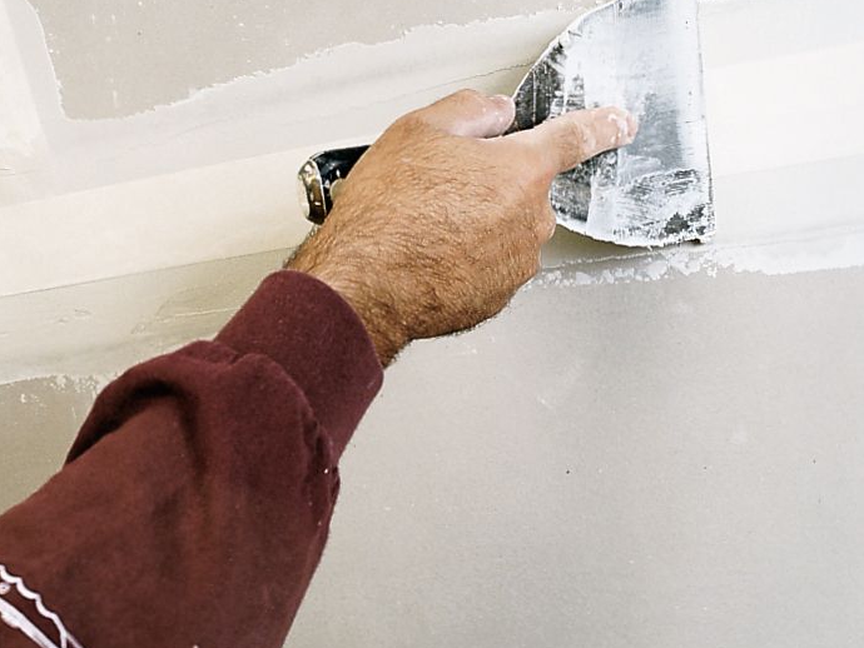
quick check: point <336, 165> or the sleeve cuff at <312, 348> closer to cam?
The sleeve cuff at <312, 348>.
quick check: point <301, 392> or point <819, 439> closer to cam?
Point <301, 392>.
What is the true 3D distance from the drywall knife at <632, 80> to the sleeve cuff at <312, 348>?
About 31.0 centimetres.
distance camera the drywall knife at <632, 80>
About 79.2 centimetres.
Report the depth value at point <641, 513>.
About 82.7 centimetres.
